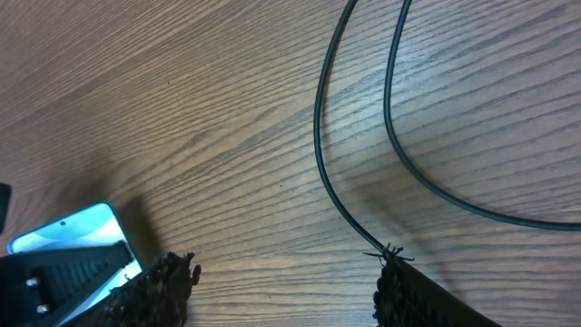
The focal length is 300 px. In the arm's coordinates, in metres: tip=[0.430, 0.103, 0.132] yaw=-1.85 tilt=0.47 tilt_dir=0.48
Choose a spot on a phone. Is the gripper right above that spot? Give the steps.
Phone: at (89, 228)
Spot straight below the gripper: (348, 191)
Offset right in the picture ≈ -0.221 m
Offset up in the picture ≈ -0.042 m
Picture right, in the arm's axes = (cos(yaw), sin(yaw)) = (cos(-1.85), sin(-1.85)) = (-0.276, -0.961)
Picture up, in the arm's axes = (-sin(yaw), cos(yaw)) = (0.961, -0.276)
Move = offset right × picture right + offset up × picture up = -0.221 × (-0.276, -0.961) + (-0.042) × (0.961, -0.276) = (0.021, 0.224) m
Target = tip + move = (0.430, 0.103) + (0.021, 0.224) = (0.451, 0.327) m
Distance to move = √(0.021² + 0.224²) = 0.225 m
Lined up (within 0.02 m)? 0.225 ≥ 0.02, so no
